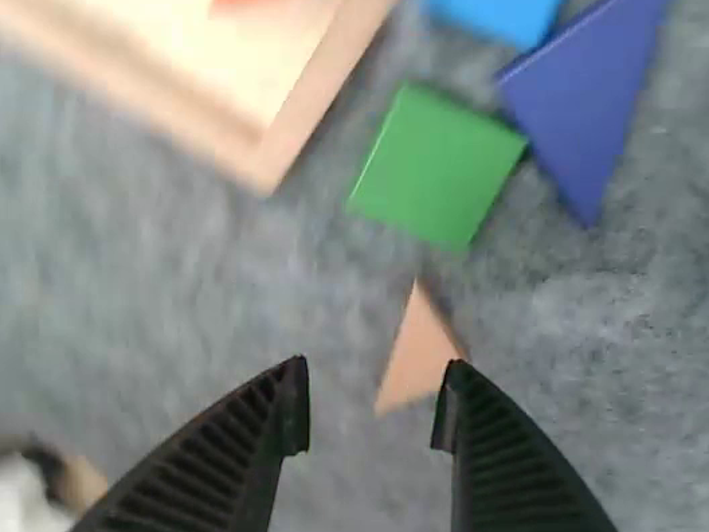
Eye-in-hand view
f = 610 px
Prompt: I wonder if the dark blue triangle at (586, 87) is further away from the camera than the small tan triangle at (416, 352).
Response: No.

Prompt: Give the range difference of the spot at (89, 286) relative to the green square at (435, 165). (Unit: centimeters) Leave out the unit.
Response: 2.5

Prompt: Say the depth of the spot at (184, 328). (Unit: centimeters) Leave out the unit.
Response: 18.6

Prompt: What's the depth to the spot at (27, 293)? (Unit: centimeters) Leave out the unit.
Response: 18.1

